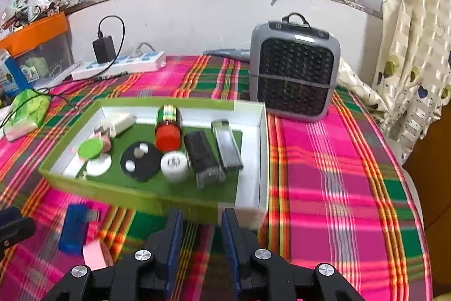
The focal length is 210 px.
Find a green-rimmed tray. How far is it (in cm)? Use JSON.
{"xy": [146, 197], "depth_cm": 16.2}
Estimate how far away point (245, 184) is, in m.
0.203
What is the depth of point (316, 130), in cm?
26.0
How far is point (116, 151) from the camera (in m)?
0.246
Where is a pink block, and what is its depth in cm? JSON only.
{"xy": [96, 253], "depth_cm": 13.9}
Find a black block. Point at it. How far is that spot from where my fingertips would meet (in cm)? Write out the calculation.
Where the fingertips would meet: at (201, 219), depth: about 12.9 cm
Black block: at (202, 151), depth: about 20.9 cm
Ahead = object depth - fingertip depth = 20.9 - 12.9 = 8.0 cm
Right of the fingertips: about 0.2 cm
Down from the fingertips: about -4.7 cm
Distance = sqrt(ahead^2 + right^2 + down^2) = sqrt(8.0^2 + 0.2^2 + (-4.7)^2) = 9.3 cm
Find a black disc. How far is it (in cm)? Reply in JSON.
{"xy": [140, 161], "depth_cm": 21.0}
